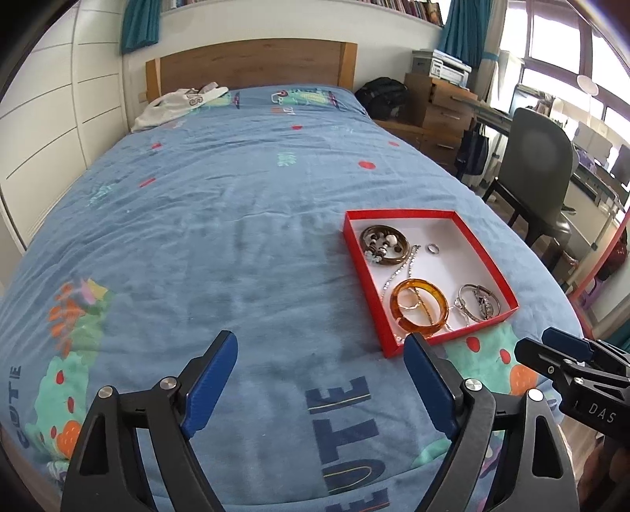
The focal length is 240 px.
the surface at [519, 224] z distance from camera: 55 inches
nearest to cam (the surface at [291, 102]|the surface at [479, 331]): the surface at [479, 331]
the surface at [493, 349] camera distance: 9 inches
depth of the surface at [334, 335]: 10 inches
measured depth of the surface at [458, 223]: 14 inches
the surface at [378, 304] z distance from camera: 10 inches
